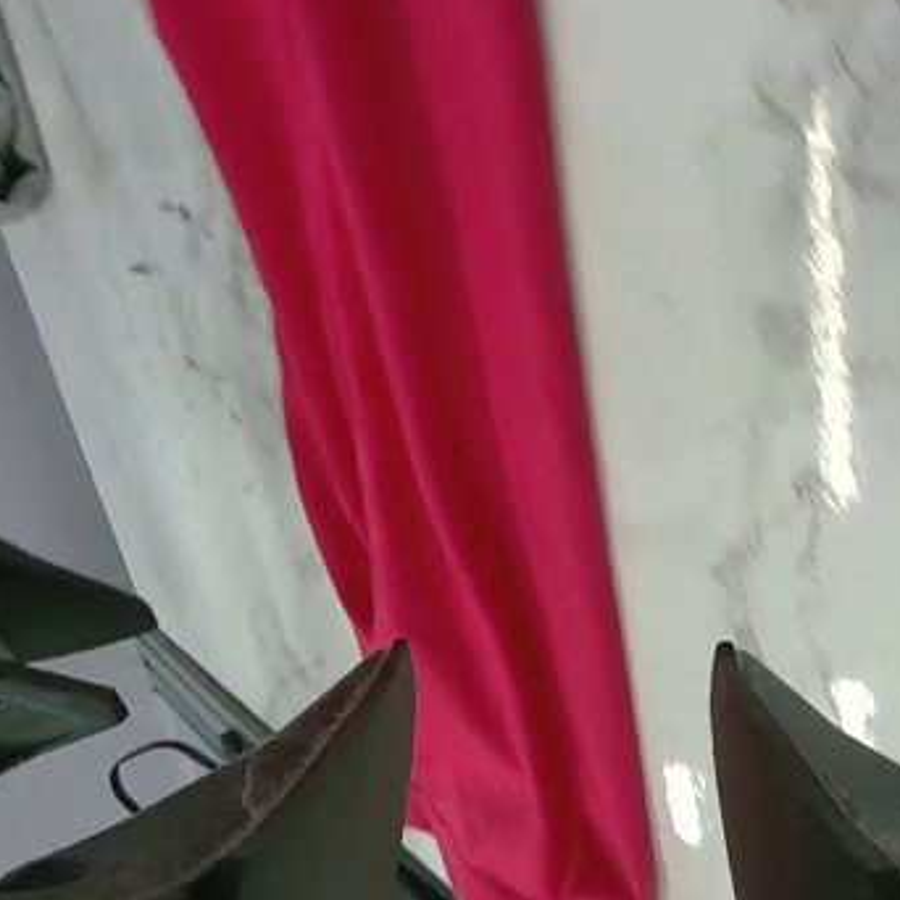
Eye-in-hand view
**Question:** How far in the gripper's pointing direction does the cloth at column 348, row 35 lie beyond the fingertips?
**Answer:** I'd say 6.3 inches.

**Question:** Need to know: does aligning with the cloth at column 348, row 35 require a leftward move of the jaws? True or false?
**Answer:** True.

